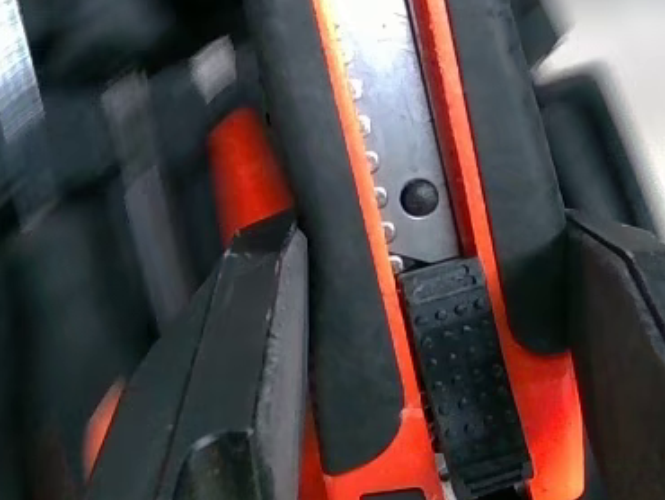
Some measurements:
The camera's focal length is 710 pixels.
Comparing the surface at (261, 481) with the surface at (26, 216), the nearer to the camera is the surface at (261, 481).
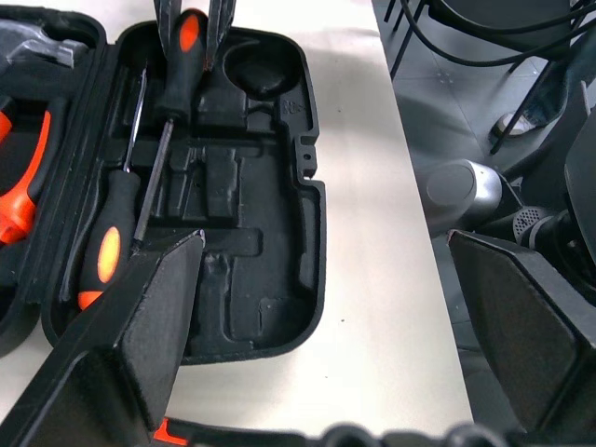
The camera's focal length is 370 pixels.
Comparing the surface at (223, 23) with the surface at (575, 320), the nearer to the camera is the surface at (575, 320).
